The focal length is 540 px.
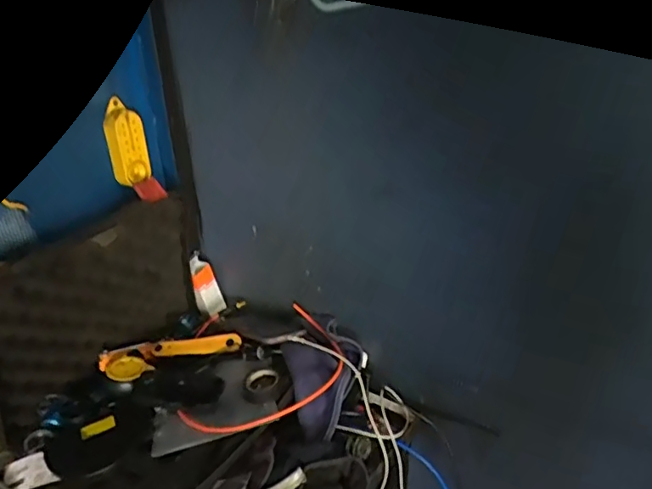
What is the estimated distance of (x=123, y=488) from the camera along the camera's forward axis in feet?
2.009

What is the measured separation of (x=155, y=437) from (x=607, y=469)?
21.30 inches

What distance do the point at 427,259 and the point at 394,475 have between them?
0.981ft

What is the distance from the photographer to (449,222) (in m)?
0.523

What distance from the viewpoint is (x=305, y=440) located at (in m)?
0.692

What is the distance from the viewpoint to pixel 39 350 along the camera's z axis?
69.3 cm

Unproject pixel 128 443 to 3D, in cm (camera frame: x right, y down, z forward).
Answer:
(-24.4, 24.6, 66.7)

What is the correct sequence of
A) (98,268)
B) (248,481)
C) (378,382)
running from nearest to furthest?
(248,481) < (98,268) < (378,382)

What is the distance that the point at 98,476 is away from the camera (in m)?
0.626

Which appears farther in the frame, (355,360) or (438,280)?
(355,360)

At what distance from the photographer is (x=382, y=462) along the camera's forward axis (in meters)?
0.696

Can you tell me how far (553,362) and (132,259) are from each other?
561 millimetres

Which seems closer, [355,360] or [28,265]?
[28,265]

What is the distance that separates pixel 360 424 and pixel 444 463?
159 millimetres

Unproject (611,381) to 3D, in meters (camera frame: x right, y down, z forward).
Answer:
(0.296, 0.142, 0.560)

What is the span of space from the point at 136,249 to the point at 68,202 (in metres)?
0.134

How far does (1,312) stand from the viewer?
615 mm

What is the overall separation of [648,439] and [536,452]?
13.7 centimetres

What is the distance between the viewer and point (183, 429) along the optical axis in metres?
0.668

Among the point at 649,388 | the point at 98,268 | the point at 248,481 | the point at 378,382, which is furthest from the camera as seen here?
the point at 378,382

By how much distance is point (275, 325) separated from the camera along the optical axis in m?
0.858

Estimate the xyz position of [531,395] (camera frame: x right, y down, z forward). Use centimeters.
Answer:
(24.2, 17.8, 63.8)

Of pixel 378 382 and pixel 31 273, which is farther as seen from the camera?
pixel 378 382
